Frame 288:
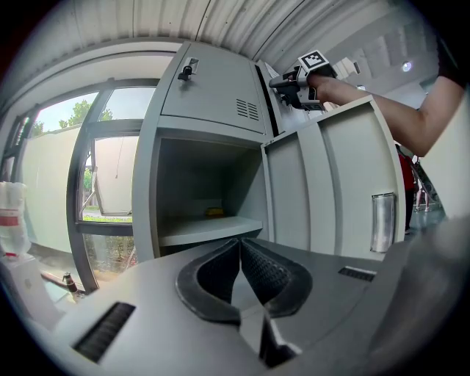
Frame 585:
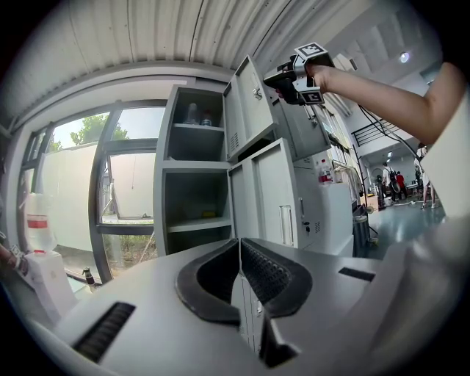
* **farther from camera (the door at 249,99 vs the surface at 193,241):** the surface at 193,241
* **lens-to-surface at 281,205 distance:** 0.25 m
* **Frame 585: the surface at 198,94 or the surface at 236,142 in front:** the surface at 236,142
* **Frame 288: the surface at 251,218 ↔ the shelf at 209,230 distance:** 0.16 m
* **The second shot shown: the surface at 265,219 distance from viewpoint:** 0.29 m
